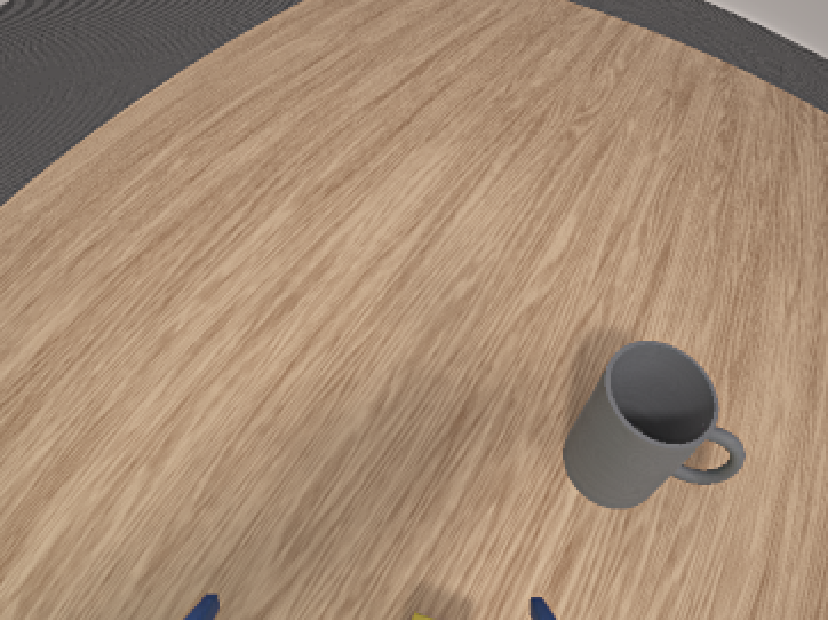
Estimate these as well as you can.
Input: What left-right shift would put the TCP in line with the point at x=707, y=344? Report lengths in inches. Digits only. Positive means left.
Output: -9.9
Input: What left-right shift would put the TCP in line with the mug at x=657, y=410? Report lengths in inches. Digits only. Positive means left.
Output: -6.8
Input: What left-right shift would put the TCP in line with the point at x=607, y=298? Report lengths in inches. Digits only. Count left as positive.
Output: -6.6
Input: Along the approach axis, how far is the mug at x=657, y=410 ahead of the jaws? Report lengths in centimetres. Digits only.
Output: 25.6
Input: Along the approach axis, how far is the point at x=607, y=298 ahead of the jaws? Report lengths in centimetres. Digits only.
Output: 36.6
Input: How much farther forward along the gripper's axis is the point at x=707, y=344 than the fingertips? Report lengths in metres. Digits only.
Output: 0.341
